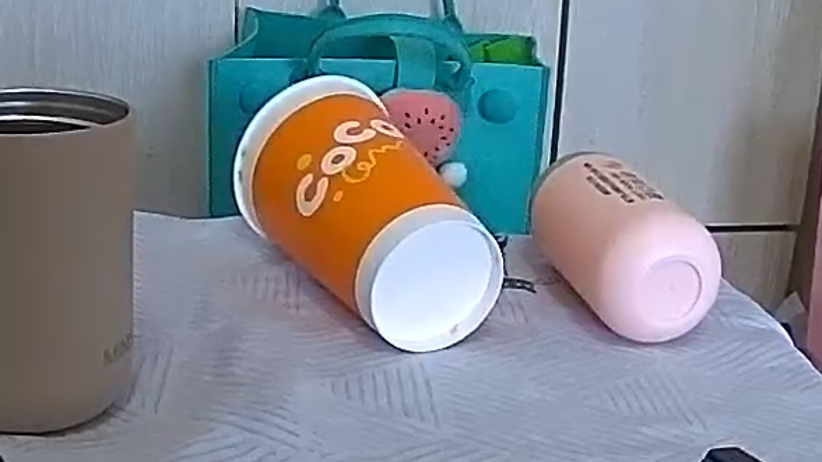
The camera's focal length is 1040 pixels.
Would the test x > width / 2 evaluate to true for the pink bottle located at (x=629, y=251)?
Yes.
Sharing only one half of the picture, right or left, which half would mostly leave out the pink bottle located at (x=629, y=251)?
Left.
